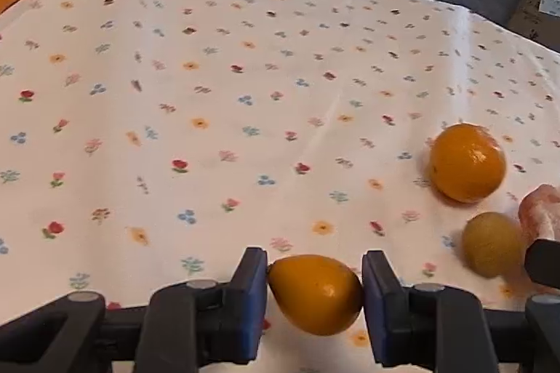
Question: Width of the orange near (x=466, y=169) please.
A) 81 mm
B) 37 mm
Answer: B) 37 mm

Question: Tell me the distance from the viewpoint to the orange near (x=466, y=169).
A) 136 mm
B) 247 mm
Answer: B) 247 mm

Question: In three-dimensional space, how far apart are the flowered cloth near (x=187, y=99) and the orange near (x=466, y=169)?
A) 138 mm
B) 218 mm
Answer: A) 138 mm

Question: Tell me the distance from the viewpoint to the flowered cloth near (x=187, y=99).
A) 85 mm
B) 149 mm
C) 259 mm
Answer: C) 259 mm

